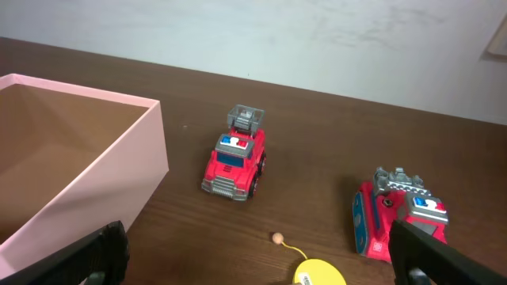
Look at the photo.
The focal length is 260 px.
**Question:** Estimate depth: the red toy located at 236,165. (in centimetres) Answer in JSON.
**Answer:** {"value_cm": 29.3}

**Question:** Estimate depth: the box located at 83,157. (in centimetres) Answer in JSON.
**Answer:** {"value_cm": 34.1}

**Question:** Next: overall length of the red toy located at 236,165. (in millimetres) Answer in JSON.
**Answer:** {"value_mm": 114}

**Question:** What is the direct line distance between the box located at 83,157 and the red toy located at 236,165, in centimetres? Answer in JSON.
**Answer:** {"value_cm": 21.3}

